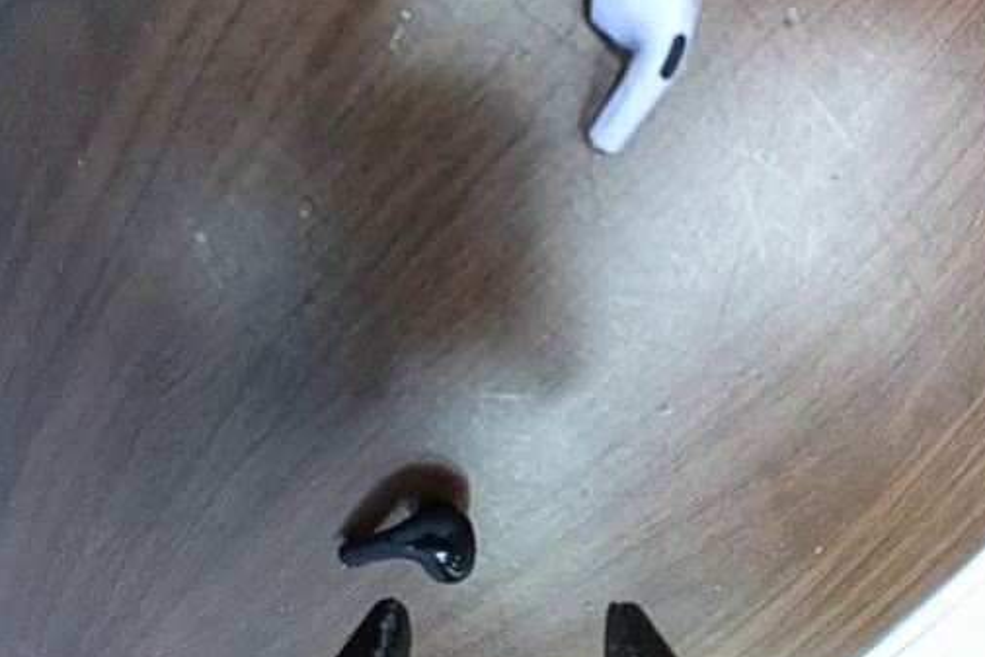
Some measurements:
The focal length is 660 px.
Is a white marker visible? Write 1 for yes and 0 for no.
0

Can you tell me the distance from the gripper's fingers to the black earbud? Use millimetres. Just the number.
40

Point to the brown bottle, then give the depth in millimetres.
brown bottle not visible

Work out how much the end effector should move sideways and vertically to point at the white earbud located at column 644, row 47. Use millimetres. Just the number. Positive means left and up.
-21, +82

